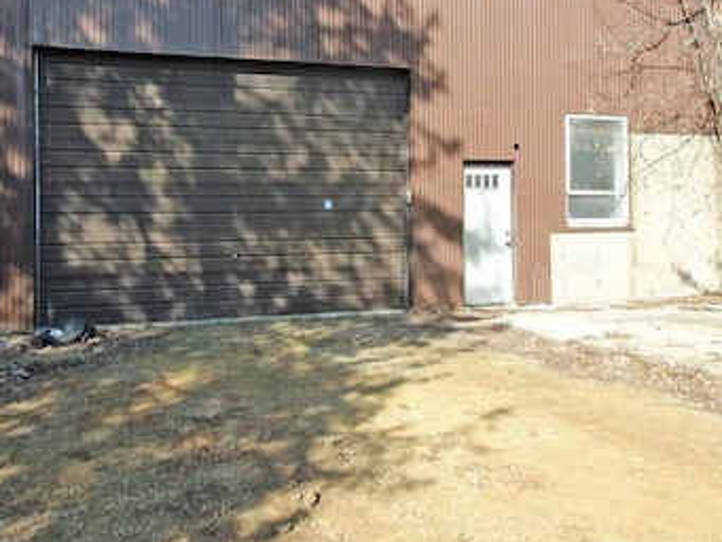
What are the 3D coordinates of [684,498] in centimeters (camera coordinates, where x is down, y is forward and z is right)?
(106, 388, 151)

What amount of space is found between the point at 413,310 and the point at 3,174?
17.9ft

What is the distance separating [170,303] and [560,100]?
20.8 ft

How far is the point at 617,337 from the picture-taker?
28.8 ft

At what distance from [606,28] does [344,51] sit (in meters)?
4.30

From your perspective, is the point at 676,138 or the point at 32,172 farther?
the point at 676,138

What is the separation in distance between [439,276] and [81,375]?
571 cm

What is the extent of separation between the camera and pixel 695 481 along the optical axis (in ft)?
13.5

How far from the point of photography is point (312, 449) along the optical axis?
4517mm

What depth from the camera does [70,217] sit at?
9.26 m

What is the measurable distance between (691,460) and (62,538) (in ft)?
10.6

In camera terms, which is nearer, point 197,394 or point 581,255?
point 197,394

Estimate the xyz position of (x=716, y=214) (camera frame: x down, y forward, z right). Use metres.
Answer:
(-0.92, 13.09, 5.70)

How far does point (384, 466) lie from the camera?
4.24 m

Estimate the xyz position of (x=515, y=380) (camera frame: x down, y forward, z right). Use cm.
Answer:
(86, 652, 123)

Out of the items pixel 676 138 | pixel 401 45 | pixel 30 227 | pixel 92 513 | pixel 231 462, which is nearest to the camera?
pixel 92 513

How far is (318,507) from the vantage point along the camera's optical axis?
3.66 meters

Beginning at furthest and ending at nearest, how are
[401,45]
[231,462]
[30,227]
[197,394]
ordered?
[401,45] > [30,227] > [197,394] > [231,462]

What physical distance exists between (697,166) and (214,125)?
778cm

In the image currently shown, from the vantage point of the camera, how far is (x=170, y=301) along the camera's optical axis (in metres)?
9.72

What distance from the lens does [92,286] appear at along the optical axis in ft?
30.7

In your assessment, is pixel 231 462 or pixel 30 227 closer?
pixel 231 462

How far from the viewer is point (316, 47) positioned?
10.2 m
